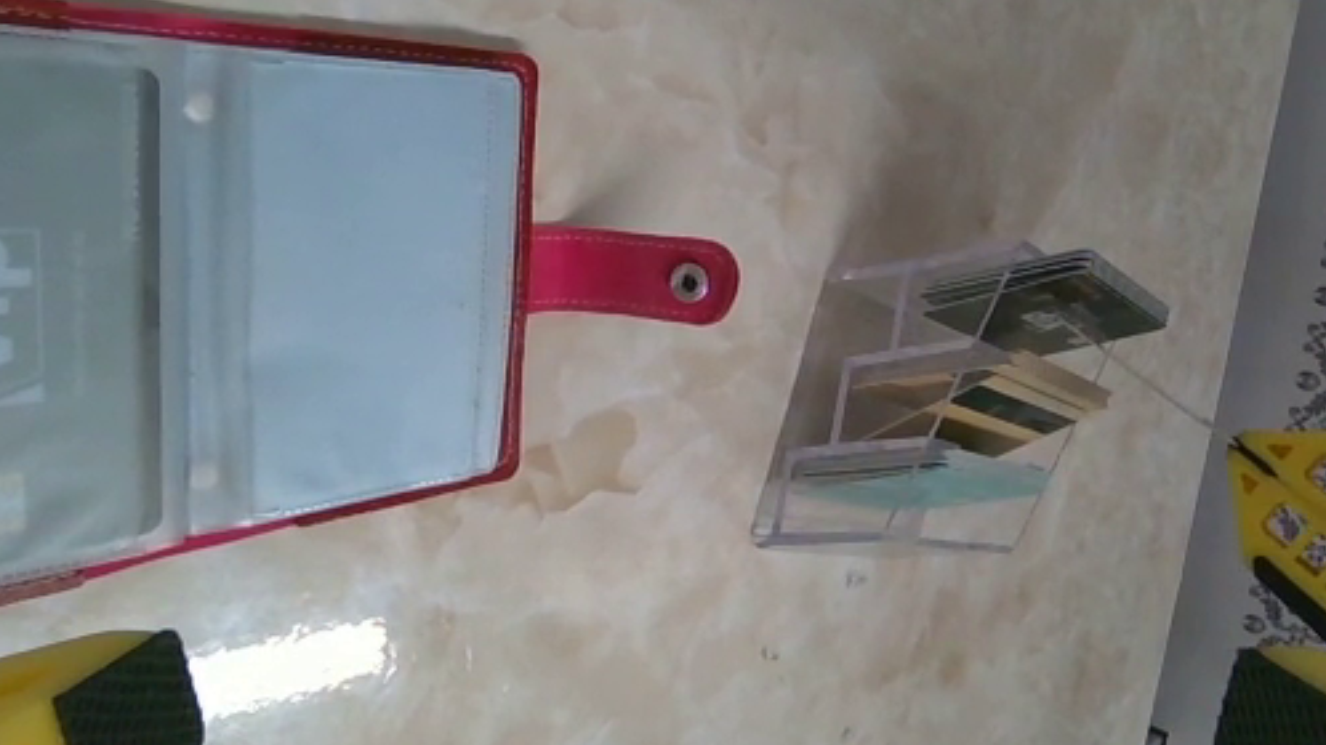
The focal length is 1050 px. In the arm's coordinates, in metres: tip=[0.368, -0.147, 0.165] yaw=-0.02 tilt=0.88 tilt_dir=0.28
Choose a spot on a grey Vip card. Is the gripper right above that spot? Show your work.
Grey Vip card: pixel (1, 341)
Going straight down, the gripper lands at: (108, 381)
Offset right in the image ≈ -0.015 m
Offset up in the image ≈ 0.010 m
Image right, in the arm's axes = (cos(yaw), sin(yaw)) = (cos(-0.02), sin(-0.02)) = (1.000, -0.020)
Image up, in the arm's axes = (-sin(yaw), cos(yaw)) = (0.020, 1.000)
Move = offset right × image right + offset up × image up = -0.015 × (1.000, -0.020) + 0.010 × (0.020, 1.000) = (-0.015, 0.010) m
New position = tip + move = (0.368, -0.147) + (-0.015, 0.010) = (0.353, -0.137) m
Length of the move = √((-0.015)² + 0.010²) = 0.018 m
Lined up (within 0.02 m)? 0.018 < 0.02, so yes
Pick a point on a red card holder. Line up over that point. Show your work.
Red card holder: pixel (185, 301)
Going straight down, the gripper lands at: (108, 381)
Offset right in the image ≈ 0.014 m
Offset up in the image ≈ 0.012 m
Image right, in the arm's axes = (cos(yaw), sin(yaw)) = (cos(-0.02), sin(-0.02)) = (1.000, -0.020)
Image up, in the arm's axes = (-sin(yaw), cos(yaw)) = (0.020, 1.000)
Move = offset right × image right + offset up × image up = 0.014 × (1.000, -0.020) + 0.012 × (0.020, 1.000) = (0.014, 0.012) m
New position = tip + move = (0.368, -0.147) + (0.014, 0.012) = (0.382, -0.135) m
Length of the move = √(0.014² + 0.012²) = 0.018 m
Lined up already (within 0.02 m)? 0.018 < 0.02, so yes
